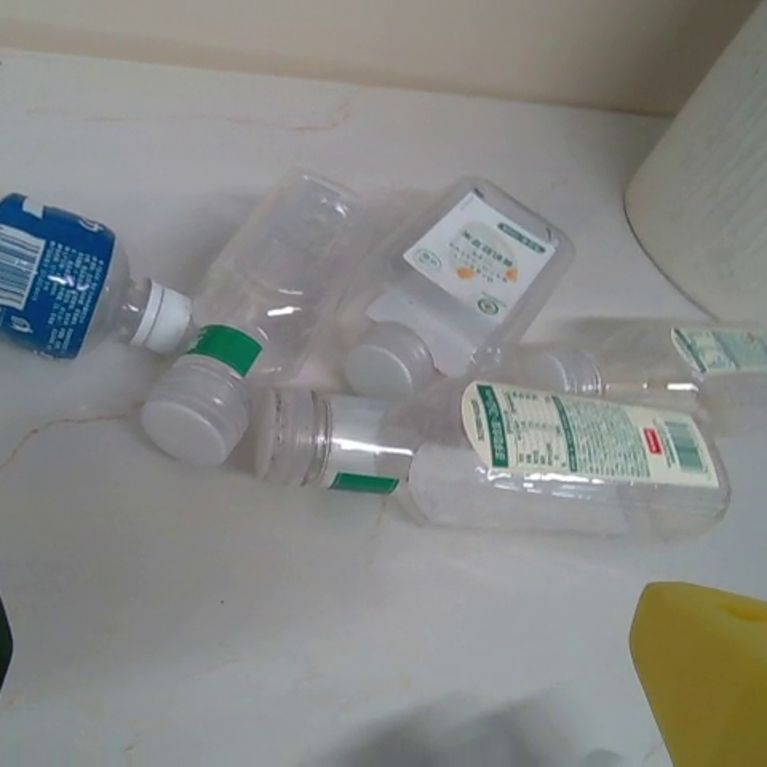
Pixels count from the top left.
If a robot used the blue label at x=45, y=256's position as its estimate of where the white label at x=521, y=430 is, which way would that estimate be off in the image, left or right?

left

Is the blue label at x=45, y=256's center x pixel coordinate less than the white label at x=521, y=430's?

yes

